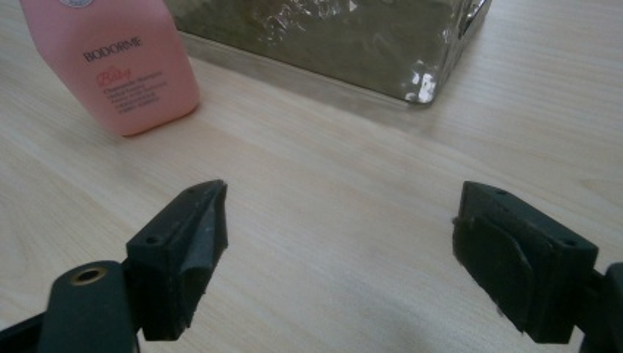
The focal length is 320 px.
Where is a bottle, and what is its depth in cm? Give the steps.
Pixel: (109, 44)
Endpoints: (57, 75), (175, 30)
Span in pixels = √((175 - 57)² + (75 - 30)²) = 126 px
Real span ≈ 6.7 cm
Distance from the camera = focal length · real span / span in pixels = 320 · 6.7 / 126 = 17.0 cm
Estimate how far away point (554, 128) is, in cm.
19.4
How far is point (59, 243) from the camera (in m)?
0.171
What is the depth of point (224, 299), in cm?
14.7
